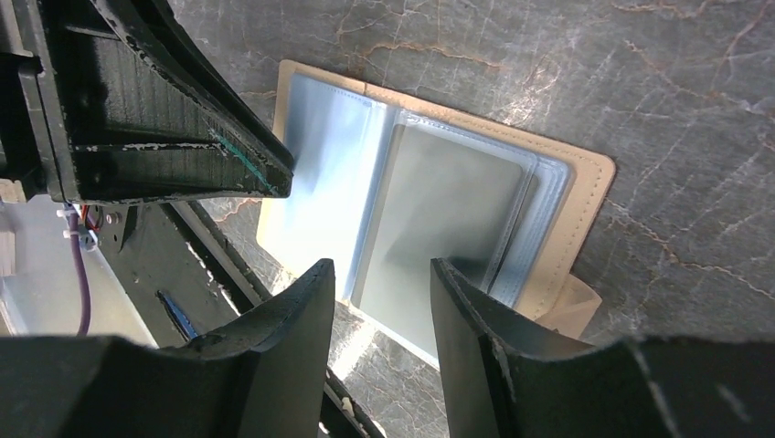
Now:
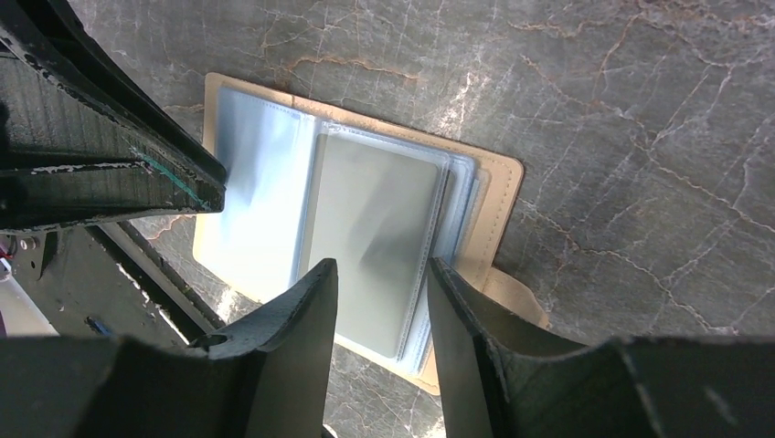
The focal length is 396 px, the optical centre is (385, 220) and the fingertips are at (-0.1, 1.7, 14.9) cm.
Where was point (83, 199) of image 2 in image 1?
[164, 177]
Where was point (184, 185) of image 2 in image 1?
[254, 169]
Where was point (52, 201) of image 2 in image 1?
[137, 177]
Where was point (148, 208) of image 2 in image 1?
[220, 189]
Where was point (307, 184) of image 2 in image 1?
[374, 177]
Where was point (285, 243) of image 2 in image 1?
[347, 234]
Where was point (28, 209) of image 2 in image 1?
[117, 183]
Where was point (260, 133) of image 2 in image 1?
[329, 122]
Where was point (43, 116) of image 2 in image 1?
[136, 96]
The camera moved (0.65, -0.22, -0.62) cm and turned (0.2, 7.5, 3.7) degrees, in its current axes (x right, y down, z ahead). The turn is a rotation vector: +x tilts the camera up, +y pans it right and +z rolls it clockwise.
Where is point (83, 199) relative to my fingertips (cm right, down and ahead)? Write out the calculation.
Match in image 1: (164, 177)
Lens distortion: small
Without the rotation = (164, 177) rotated by (-0.2, -7.5, -3.7) degrees = (88, 192)
Shift in y = 192 - 199 = -7 px, too small to triangulate
Estimated depth ~ 15.4 cm
Right of the camera ~ -11.9 cm
Down from the camera ~ -0.8 cm
Offset = (right, down, depth) - fingertips = (-11.9, -0.8, 15.4) - (-0.1, 1.7, 14.9) = (-11.8, -2.5, 0.5) cm
Would the fingertips close on that exact spot? no
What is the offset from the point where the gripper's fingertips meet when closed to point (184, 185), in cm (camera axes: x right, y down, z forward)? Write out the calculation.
Match in image 1: (254, 169)
Lens distortion: small
Without the rotation = (254, 169) rotated by (-0.2, -7.5, -3.7) degrees = (190, 178)
Shift in y = 178 - 185 = -7 px, too small to triangulate
Estimated depth ~ 16.7 cm
Right of the camera = (x - centre x) * depth / focal length = (184 - 385) * 16.7 / 396 = -8.5 cm
Down from the camera = (y - centre y) * depth / focal length = (185 - 220) * 16.7 / 396 = -1.5 cm
Offset = (right, down, depth) - fingertips = (-8.5, -1.5, 16.7) - (-0.1, 1.7, 14.9) = (-8.4, -3.2, 1.8) cm
Would the fingertips close on that exact spot? no
